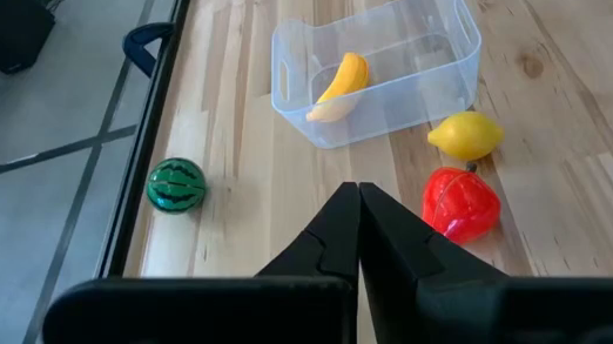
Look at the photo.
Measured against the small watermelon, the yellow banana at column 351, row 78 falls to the right in the image.
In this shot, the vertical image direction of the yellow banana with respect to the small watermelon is up.
